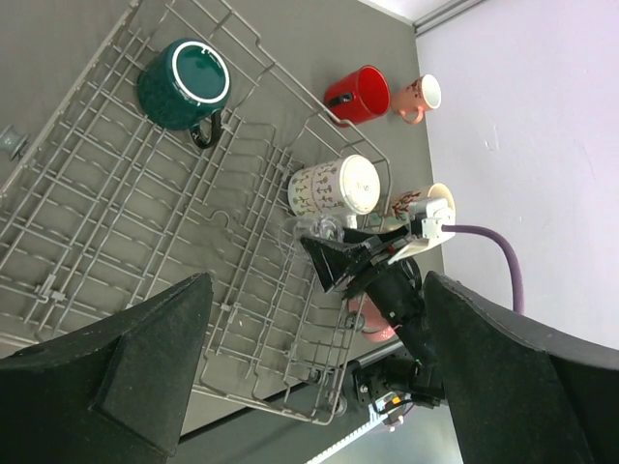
1. Is a rightward sweep from the image centre the one that risks meeting the dark teal mug?
no
2. To set a cup down right next to the dark teal mug, which side of the image should it go on, left or right?
left
3. In photo terms, if a rope tied to the dish rack near (x=119, y=210) is pulled rightwards, does the dish rack near (x=119, y=210) move toward the centre or away from the centre?
toward the centre
